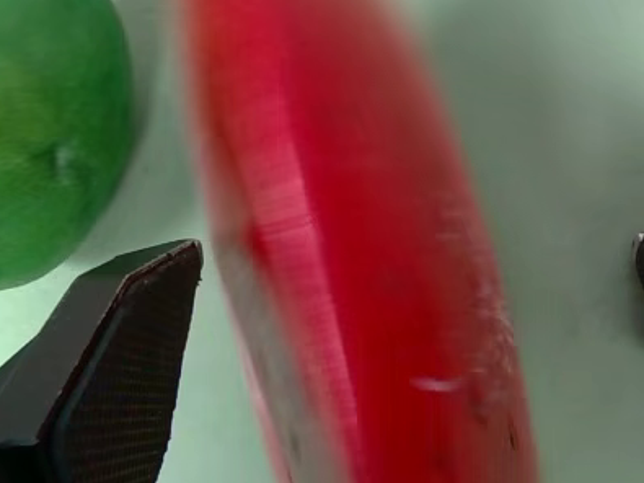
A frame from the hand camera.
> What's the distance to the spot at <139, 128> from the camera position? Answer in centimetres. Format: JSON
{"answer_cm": 13.6}
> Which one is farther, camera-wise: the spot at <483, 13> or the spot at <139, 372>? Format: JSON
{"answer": "spot at <483, 13>"}
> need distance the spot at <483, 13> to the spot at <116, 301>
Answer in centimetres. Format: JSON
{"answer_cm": 8.1}
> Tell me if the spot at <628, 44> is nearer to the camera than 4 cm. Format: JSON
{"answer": false}
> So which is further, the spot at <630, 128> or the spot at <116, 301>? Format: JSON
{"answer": "spot at <630, 128>"}
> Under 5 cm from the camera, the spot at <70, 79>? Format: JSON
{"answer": false}
